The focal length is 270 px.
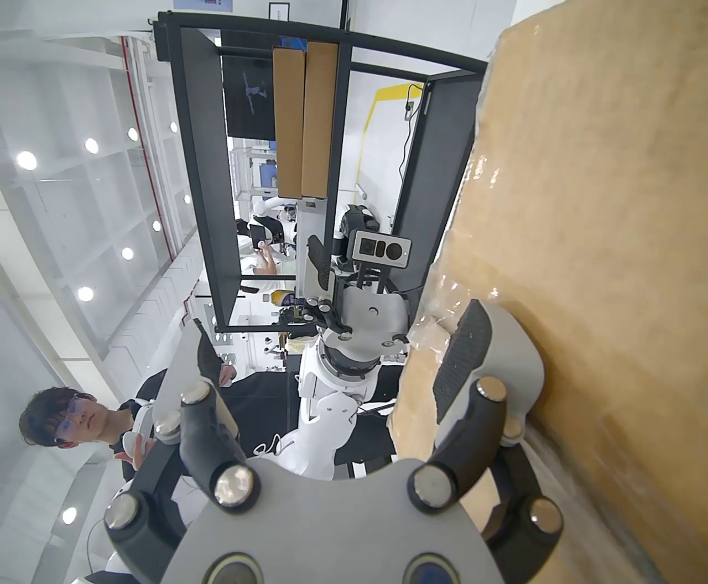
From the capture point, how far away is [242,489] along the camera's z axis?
0.169 feet

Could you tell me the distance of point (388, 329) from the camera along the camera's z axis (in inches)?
8.73

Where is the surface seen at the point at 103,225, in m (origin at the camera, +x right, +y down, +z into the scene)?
(-3.569, -0.989, 3.711)

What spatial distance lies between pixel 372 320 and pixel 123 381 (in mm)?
5162

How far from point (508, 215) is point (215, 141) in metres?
0.79

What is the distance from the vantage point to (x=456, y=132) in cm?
62.5

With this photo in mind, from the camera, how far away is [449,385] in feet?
0.28

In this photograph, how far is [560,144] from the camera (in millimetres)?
74

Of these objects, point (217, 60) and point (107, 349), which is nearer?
point (217, 60)

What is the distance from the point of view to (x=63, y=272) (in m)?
3.13

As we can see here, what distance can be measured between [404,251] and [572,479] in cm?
22.6

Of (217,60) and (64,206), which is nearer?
(217,60)

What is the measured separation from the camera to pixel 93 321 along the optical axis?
3597mm

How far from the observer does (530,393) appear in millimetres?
76

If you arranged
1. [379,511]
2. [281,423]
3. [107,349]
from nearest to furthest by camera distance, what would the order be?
[379,511] → [281,423] → [107,349]

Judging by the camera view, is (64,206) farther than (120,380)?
No

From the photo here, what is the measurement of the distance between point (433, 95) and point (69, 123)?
4.71 metres

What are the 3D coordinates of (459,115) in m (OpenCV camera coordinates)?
(0.261, -0.421, 0.609)

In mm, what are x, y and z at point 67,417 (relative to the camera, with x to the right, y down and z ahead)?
(-884, 386, 784)

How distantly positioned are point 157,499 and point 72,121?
5131 mm

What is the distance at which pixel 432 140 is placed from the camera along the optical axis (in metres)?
0.71

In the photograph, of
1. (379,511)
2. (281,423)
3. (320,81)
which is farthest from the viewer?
(281,423)

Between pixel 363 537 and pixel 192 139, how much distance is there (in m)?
0.70
